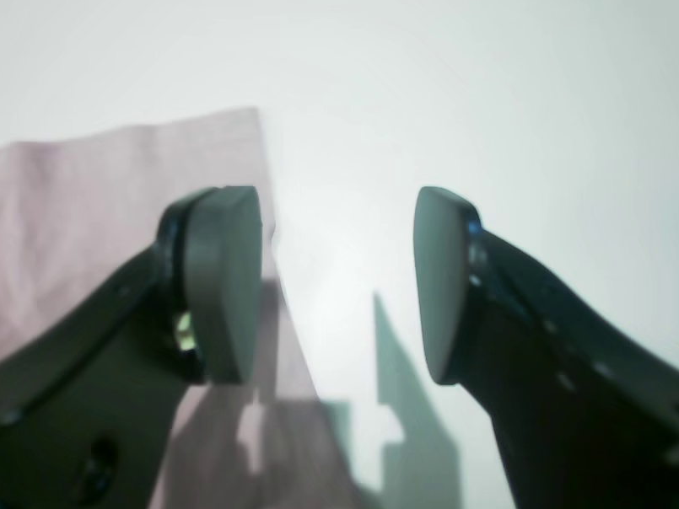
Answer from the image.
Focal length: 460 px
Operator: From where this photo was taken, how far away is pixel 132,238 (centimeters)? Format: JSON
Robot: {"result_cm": 20.7}
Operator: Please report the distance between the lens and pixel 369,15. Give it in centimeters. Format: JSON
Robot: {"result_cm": 23.5}
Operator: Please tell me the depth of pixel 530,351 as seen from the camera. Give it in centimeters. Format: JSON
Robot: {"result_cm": 6.7}
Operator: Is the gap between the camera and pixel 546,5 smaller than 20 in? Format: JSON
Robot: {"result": true}
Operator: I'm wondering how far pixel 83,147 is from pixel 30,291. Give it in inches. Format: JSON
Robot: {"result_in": 2.6}
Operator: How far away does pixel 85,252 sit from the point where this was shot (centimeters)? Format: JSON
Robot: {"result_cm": 20.5}
